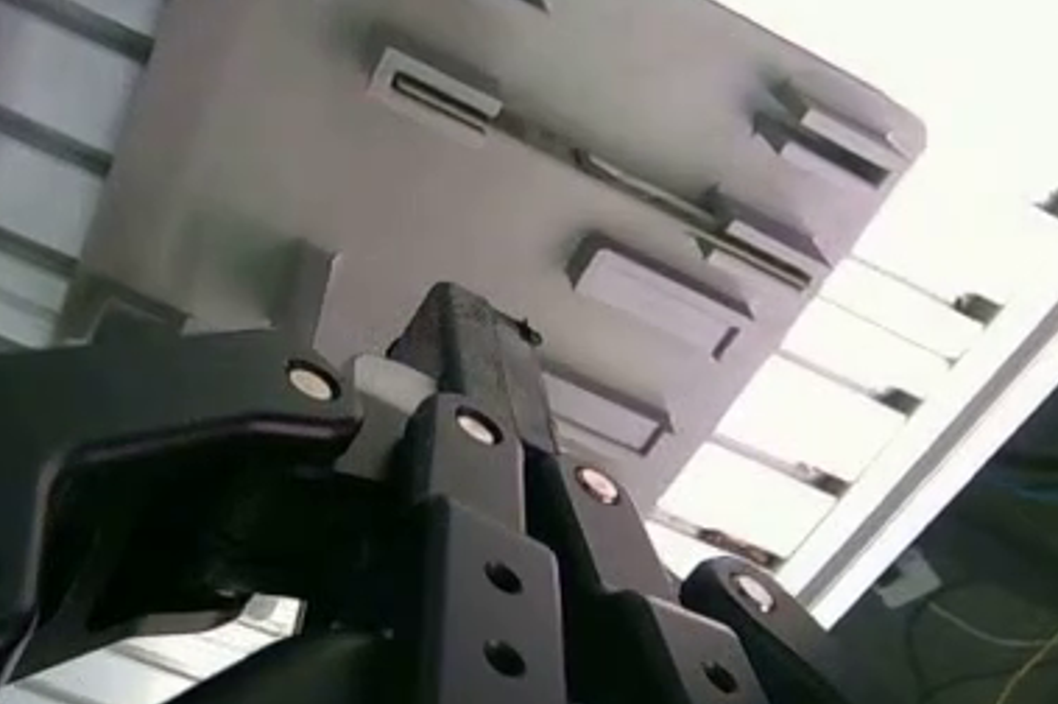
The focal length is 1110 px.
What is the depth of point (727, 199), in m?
0.33
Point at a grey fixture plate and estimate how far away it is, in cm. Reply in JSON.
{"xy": [595, 107], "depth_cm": 32.3}
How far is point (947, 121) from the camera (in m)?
0.33
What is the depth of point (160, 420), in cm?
9.9
